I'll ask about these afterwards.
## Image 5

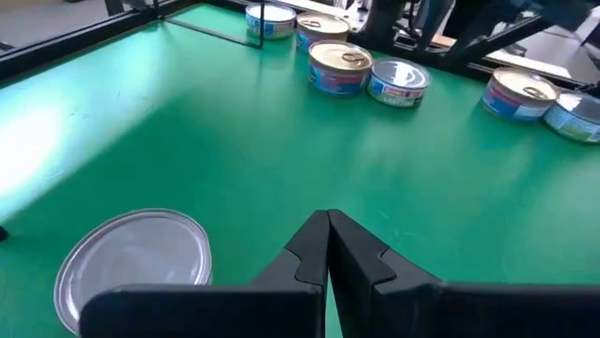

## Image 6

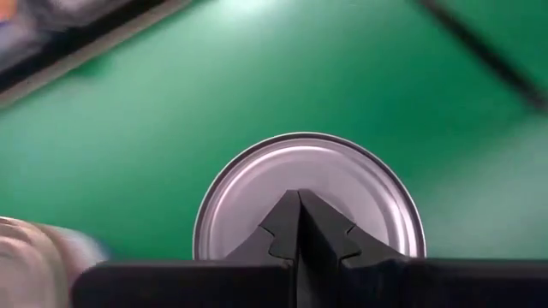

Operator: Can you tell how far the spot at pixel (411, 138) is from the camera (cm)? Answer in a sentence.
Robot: The spot at pixel (411, 138) sits about 11.3 centimeters away.
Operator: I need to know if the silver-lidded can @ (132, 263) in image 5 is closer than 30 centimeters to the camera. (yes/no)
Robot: yes
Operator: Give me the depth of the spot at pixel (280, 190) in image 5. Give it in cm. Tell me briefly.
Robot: 27.9 centimeters, roughly.
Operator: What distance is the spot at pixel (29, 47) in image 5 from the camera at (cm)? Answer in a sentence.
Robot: That's 38.3 centimeters.
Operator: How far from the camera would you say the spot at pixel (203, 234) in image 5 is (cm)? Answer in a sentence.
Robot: That's 20.0 centimeters.
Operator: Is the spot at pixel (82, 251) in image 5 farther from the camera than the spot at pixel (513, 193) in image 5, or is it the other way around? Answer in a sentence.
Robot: The spot at pixel (513, 193) in image 5 is deeper.
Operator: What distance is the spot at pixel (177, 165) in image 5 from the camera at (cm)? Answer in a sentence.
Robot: The spot at pixel (177, 165) in image 5 sits about 28.5 centimeters away.
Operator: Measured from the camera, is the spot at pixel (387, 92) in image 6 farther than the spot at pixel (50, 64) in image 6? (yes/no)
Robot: no
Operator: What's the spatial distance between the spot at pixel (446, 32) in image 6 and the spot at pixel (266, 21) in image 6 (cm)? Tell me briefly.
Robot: Somewhere around 8.3 centimeters.
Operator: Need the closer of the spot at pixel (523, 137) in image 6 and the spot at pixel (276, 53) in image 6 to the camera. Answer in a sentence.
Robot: It's the spot at pixel (523, 137) in image 6.
